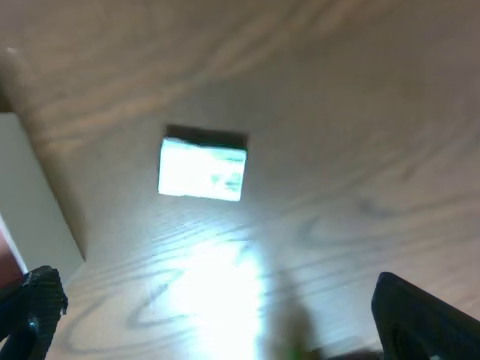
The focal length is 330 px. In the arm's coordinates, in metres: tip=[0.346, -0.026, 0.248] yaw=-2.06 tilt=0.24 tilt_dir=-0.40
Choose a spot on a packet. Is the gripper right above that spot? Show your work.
Packet: at (201, 171)
Going straight down, the gripper lands at: (219, 168)
Gap right in the picture ~ -0.018 m
Gap up in the picture ~ -0.003 m
Picture right, in the arm's axes = (cos(yaw), sin(yaw)) = (cos(-2.06), sin(-2.06)) = (-0.470, -0.883)
Picture up, in the arm's axes = (-sin(yaw), cos(yaw)) = (0.883, -0.470)
Move = gap right * picture right + gap up * picture up = -0.018 * (-0.470, -0.883) + (-0.003) * (0.883, -0.470) = (0.006, 0.017) m
New position = tip + move = (0.346, -0.026) + (0.006, 0.017) = (0.352, -0.009) m
Distance to move = sqrt(0.006**2 + 0.017**2) = 0.018 m
Lined up (within 0.02 m)? 0.018 < 0.02, so yes
